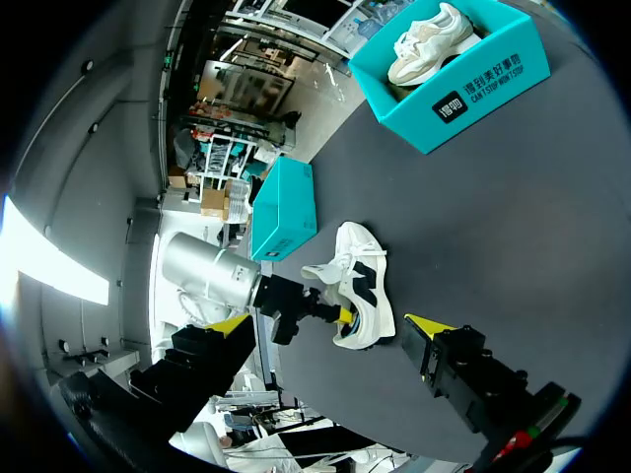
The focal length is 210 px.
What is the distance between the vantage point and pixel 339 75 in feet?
7.278

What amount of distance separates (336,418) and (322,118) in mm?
2984

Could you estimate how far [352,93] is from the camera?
1933 mm

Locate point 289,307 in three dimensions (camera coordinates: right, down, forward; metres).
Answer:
(-0.067, 0.110, 0.332)

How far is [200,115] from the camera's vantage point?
226.2cm

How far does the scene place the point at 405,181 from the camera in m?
0.408

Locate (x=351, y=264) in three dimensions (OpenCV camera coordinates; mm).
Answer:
(44, 44, 415)

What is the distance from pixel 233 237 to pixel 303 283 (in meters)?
3.110

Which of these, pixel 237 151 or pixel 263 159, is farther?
pixel 263 159

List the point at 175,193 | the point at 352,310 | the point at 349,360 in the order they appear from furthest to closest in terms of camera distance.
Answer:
the point at 175,193
the point at 349,360
the point at 352,310

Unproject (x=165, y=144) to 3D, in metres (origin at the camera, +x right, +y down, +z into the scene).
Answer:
(-3.463, -2.076, 2.961)

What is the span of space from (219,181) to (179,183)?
1162 millimetres

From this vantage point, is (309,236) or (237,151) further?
(237,151)

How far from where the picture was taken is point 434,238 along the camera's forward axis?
344 mm

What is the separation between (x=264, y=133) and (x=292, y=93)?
6.490 ft

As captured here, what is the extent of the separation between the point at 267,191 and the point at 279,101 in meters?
4.798

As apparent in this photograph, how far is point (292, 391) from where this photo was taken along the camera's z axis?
0.770 m

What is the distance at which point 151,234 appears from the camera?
353.1cm

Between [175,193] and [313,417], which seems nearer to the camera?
[313,417]

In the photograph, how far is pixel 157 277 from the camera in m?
3.452

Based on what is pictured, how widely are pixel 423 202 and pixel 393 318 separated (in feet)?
0.802

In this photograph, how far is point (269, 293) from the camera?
33.2 cm

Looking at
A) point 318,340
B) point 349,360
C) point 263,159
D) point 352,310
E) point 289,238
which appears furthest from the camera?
point 263,159
